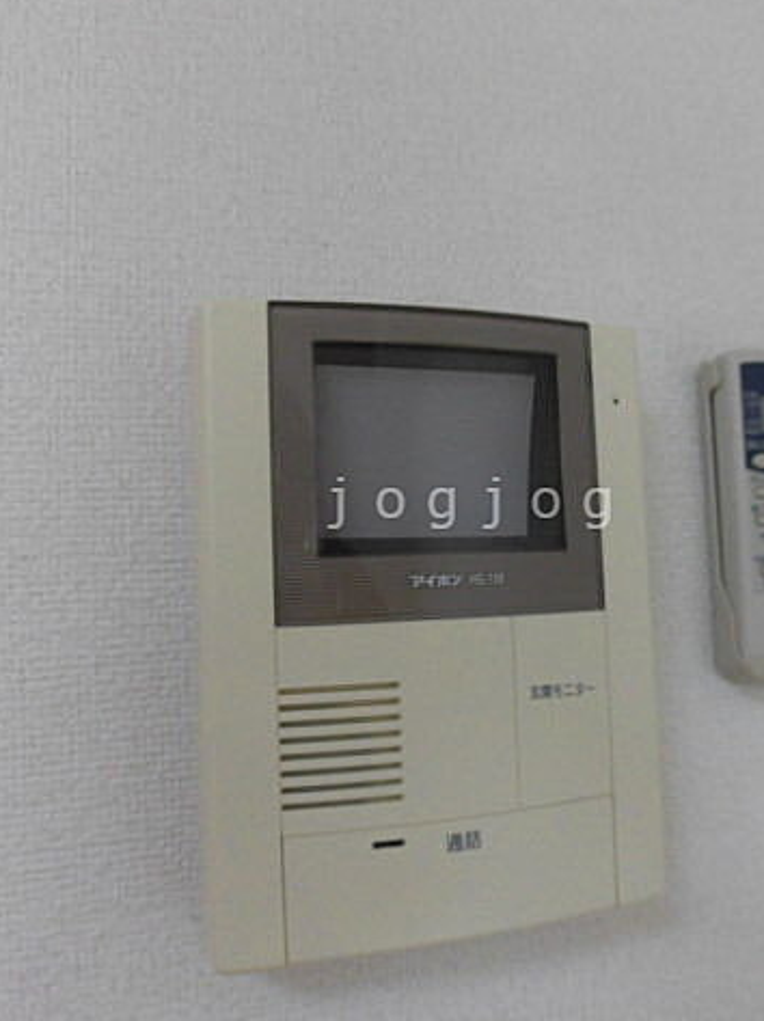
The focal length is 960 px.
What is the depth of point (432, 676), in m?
0.337
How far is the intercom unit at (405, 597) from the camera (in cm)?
35.8
